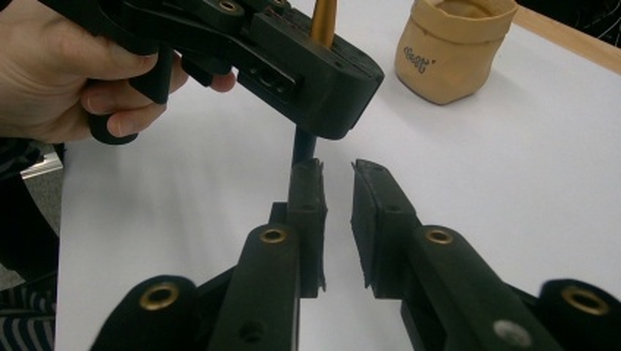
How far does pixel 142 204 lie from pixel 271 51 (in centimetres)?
17.2

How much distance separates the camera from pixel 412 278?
0.075 metres

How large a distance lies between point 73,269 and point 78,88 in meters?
0.107

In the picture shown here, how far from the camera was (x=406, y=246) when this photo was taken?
7.7 centimetres

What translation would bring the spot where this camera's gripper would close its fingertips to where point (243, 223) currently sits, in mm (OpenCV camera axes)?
(-52, 25, 95)

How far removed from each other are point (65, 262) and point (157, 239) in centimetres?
5.3

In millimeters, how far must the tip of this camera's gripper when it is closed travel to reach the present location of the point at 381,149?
147

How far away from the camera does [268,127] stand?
0.267 meters

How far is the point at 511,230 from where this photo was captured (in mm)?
201

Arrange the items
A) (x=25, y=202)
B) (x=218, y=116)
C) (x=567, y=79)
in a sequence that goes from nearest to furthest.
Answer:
1. (x=218, y=116)
2. (x=567, y=79)
3. (x=25, y=202)

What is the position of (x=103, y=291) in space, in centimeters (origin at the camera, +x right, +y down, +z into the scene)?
(-11.7, 6.6, 17.8)

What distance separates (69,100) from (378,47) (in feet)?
0.965

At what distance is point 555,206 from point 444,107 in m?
0.117

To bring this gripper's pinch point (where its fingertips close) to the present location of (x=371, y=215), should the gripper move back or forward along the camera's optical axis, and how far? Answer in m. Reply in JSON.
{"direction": "back", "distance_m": 0.030}

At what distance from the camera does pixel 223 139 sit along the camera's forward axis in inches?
10.10

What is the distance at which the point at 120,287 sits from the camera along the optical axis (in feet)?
0.590

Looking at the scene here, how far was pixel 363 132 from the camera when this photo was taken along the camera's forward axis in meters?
0.262

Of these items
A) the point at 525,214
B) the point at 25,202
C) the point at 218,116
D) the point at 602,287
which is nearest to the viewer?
the point at 602,287

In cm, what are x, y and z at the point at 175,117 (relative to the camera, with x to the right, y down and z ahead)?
(-11.6, -5.0, 27.3)

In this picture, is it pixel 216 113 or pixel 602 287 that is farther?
pixel 216 113

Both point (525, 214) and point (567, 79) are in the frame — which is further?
point (567, 79)

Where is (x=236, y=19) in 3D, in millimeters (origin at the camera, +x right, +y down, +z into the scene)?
(-21, -46, 93)

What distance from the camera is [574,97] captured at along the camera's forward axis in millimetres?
287

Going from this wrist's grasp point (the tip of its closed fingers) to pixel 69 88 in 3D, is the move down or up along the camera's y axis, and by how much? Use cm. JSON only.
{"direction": "up", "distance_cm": 4.7}

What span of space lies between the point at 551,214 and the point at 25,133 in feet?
1.043

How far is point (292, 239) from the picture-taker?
72mm

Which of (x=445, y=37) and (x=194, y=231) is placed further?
(x=445, y=37)
